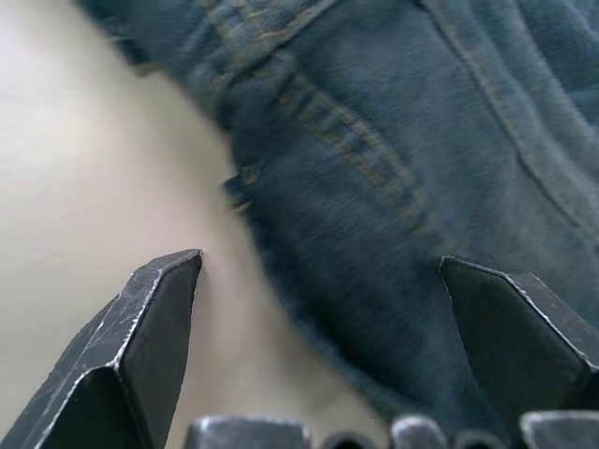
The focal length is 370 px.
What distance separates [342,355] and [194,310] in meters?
0.044

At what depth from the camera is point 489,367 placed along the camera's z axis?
0.082 meters

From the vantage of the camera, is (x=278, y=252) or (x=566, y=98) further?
(x=566, y=98)

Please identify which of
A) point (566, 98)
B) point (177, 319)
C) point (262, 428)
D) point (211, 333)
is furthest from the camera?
point (566, 98)

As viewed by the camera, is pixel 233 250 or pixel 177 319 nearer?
pixel 177 319

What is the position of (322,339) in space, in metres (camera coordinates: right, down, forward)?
(0.005, 0.032, 0.099)

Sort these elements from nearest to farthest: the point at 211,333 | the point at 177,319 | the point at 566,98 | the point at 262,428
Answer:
1. the point at 262,428
2. the point at 177,319
3. the point at 211,333
4. the point at 566,98

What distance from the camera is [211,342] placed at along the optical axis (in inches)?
4.11

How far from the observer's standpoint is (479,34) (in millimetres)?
119

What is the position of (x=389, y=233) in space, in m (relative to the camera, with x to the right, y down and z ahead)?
(0.023, 0.003, 0.098)

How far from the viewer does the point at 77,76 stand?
0.110 metres

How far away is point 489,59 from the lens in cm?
12.0

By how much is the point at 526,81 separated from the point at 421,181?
0.213 feet

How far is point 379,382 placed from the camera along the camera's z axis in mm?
99

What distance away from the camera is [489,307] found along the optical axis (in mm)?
82

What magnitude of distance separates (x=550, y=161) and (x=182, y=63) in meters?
0.127

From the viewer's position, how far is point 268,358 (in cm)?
10.9

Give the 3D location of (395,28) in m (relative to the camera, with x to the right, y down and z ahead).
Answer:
(0.027, -0.056, 0.105)

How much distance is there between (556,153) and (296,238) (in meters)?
0.104

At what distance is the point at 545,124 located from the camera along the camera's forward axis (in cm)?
13.3

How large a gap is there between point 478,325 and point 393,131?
0.178 ft

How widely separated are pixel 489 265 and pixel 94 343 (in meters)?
0.109

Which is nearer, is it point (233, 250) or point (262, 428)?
point (262, 428)
